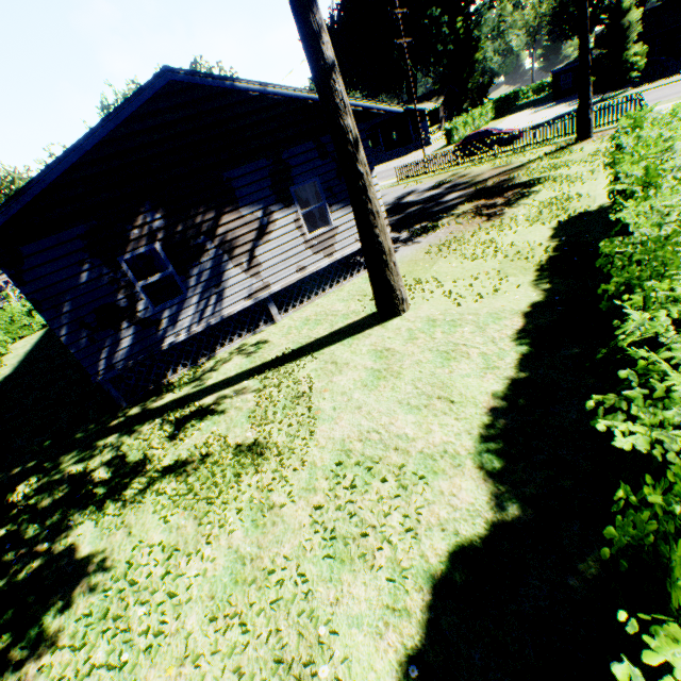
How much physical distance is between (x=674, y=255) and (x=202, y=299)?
31.7ft

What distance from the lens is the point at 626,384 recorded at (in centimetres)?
242

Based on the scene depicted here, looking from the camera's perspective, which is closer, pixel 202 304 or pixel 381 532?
pixel 381 532

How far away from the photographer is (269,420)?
6.82 metres

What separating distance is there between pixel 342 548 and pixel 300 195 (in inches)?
611

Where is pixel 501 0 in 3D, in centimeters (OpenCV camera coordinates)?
(2432, -5129, 5138)

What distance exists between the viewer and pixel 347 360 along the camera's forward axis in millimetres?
7797

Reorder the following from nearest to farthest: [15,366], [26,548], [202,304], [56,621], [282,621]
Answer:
[282,621] → [56,621] → [26,548] → [202,304] → [15,366]

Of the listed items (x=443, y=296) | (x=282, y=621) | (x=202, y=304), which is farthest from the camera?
(x=202, y=304)

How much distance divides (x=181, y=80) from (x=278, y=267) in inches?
194

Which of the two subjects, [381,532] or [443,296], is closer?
[381,532]

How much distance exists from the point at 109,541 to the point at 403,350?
6239 millimetres

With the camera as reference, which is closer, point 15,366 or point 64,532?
point 64,532

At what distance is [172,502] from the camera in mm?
5762

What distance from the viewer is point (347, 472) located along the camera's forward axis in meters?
5.12

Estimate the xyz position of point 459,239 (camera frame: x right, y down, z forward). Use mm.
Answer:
(4162, -3528, 11945)

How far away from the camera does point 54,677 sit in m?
3.99

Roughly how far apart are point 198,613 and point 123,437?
538 cm

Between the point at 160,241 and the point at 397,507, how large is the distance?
8448mm

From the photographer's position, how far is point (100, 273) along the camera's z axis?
8.39m

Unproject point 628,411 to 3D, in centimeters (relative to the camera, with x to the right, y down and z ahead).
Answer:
(276, 68, 327)

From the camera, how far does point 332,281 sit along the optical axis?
12789mm

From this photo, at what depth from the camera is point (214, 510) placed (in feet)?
17.5
